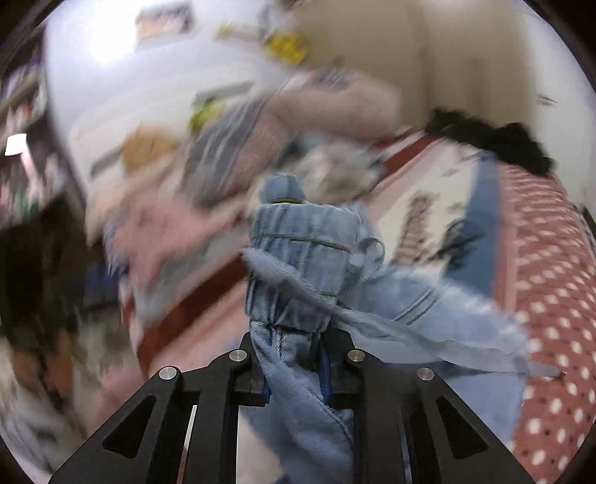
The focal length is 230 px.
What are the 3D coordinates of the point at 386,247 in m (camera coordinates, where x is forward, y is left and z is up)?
(0.317, -0.137, 0.009)

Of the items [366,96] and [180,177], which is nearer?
[180,177]

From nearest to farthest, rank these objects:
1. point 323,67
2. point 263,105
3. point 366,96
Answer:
1. point 263,105
2. point 366,96
3. point 323,67

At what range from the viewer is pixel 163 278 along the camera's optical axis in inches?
12.20

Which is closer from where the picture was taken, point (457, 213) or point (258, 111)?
point (457, 213)

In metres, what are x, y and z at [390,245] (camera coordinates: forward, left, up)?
(0.320, -0.144, 0.012)

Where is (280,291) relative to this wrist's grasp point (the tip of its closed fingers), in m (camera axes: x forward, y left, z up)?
(-0.042, 0.006, 0.022)

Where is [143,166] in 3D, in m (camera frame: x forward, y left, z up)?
(1.011, 0.830, 0.480)

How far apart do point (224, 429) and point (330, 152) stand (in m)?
0.480

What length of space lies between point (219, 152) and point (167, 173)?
1.104ft

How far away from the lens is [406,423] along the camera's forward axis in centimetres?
4.9

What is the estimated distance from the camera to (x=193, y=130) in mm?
1134

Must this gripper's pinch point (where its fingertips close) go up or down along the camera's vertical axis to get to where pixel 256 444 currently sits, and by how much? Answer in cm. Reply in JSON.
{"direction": "down", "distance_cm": 13.2}

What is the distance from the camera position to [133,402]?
0.151 feet

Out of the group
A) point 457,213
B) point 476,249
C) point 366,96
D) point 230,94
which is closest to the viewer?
point 476,249

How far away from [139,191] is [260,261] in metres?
0.854

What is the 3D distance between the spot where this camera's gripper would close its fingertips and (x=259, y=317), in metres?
0.044

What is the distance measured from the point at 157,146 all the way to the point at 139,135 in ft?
0.451

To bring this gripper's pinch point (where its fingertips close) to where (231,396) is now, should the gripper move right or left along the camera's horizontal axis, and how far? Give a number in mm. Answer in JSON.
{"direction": "left", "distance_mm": 20}

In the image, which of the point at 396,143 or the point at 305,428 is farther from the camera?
the point at 396,143

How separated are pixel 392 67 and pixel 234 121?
165.8 cm

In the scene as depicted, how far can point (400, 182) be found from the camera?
472 mm

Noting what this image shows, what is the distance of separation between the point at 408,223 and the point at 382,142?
0.584 meters

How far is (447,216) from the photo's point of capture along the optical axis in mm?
343

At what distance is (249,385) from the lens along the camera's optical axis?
66 mm

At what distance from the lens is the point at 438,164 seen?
535 mm

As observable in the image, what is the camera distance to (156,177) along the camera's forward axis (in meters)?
0.730
